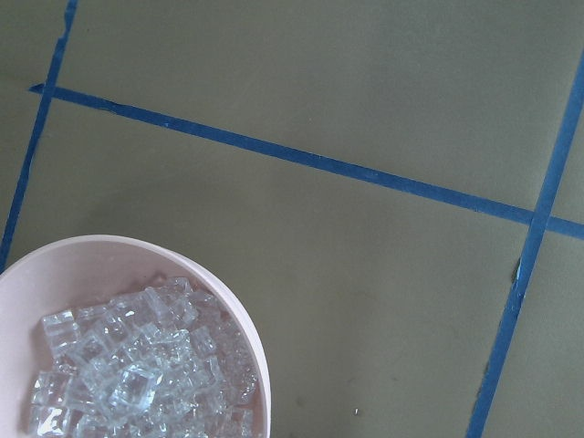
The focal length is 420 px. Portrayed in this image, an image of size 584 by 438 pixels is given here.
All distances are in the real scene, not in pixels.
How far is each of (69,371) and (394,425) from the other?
238mm

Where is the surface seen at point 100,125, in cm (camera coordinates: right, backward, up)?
(-16.1, -35.2, 7.7)

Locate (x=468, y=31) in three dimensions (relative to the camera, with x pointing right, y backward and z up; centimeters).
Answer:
(12.7, -30.5, 13.5)

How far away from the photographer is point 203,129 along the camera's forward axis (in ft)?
1.105

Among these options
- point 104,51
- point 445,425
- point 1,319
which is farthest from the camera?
point 104,51

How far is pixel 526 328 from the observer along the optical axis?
0.969 ft

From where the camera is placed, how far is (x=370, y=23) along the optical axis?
317 mm

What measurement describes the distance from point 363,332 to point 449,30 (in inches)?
9.07

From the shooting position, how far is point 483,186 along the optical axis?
0.302m

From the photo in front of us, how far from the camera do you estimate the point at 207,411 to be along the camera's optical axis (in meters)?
0.288

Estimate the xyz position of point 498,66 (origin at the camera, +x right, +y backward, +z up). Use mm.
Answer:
(147, -301, 108)

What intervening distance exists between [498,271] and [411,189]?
0.275 feet

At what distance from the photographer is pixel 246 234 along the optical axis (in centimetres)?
33.0

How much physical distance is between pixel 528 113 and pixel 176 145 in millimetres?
264

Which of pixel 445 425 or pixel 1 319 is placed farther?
pixel 445 425

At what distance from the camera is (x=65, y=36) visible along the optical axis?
1.178ft

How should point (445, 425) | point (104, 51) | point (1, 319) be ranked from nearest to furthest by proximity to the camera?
1. point (1, 319)
2. point (445, 425)
3. point (104, 51)

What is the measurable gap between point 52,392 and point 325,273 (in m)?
0.215

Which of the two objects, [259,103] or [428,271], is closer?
[428,271]

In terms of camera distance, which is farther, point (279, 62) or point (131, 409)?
point (279, 62)

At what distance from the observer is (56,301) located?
300mm

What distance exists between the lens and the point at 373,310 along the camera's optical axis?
0.313 m

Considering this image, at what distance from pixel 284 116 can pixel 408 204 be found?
11.6 centimetres
